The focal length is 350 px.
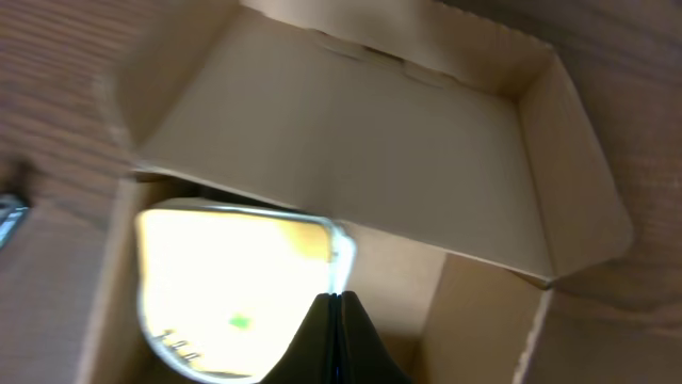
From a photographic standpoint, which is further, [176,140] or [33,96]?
[33,96]

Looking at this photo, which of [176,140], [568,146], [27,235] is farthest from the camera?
[27,235]

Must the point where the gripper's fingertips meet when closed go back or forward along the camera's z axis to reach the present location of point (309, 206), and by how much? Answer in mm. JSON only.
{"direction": "forward", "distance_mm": 53}

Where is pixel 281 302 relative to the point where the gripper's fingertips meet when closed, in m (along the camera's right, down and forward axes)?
(-0.025, 0.014, 0.058)

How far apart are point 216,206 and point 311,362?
98 millimetres

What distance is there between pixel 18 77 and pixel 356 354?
0.901 feet

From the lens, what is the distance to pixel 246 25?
204mm

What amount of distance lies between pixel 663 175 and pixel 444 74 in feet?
0.659

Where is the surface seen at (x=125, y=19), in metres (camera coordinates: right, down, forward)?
(-0.136, -0.109, 0.219)

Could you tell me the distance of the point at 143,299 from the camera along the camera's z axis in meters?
0.149

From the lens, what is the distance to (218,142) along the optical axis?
152 mm

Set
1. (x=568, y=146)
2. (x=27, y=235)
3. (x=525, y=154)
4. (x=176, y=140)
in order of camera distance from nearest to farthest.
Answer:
1. (x=176, y=140)
2. (x=568, y=146)
3. (x=525, y=154)
4. (x=27, y=235)

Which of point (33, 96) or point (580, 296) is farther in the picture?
point (580, 296)

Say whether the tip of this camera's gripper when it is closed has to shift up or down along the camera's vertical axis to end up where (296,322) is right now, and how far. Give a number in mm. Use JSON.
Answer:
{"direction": "down", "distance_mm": 25}

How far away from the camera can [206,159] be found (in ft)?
0.480

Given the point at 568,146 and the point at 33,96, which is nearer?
the point at 568,146

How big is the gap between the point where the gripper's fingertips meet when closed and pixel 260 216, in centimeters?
6.5

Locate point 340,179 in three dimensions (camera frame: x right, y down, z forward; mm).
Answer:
(1, -5, 159)

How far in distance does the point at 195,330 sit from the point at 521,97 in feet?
0.776

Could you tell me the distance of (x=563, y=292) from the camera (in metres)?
0.272

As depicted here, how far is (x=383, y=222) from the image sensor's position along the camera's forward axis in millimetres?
152

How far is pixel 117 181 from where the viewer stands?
0.752 feet

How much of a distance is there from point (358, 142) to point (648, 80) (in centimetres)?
25.0

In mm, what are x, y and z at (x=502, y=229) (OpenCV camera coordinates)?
(80, 19, 168)

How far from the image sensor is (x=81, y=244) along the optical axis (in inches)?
9.09

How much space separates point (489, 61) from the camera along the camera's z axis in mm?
218

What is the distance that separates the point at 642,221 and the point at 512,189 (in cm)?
17.4
